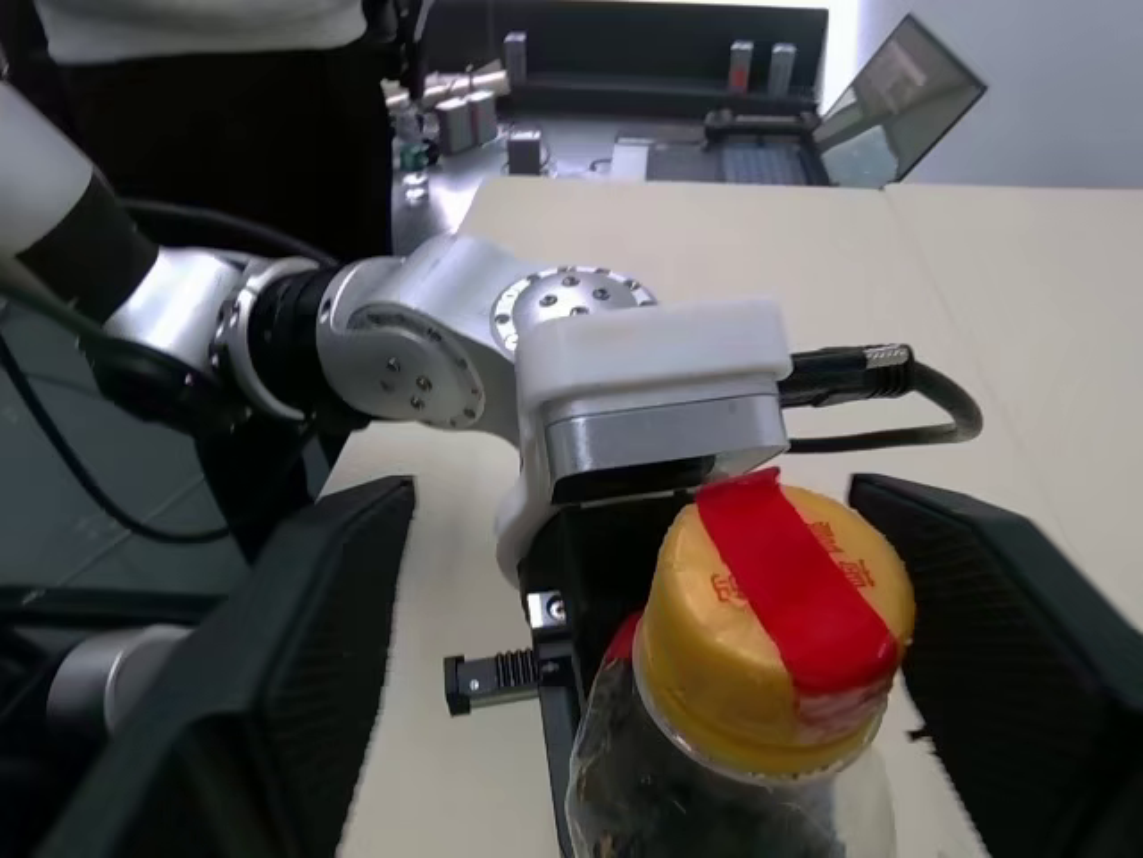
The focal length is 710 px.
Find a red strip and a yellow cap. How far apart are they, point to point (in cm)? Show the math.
Red strip: pixel (834, 642), depth ≈ 6.9 cm
Yellow cap: pixel (711, 671), depth ≈ 7.4 cm
Offset in the image plane ≈ 1.2 cm
Depth offset = 7.4 − 6.9 = 0.5 cm
Straight-line distance = √(offset in the image plane² + depth offset²) = √(1.2² + 0.5²) = 1.3 cm
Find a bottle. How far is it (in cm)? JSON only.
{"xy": [740, 696], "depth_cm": 7.3}
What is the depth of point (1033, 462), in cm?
40.6
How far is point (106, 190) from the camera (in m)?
0.278
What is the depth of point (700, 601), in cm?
7.7
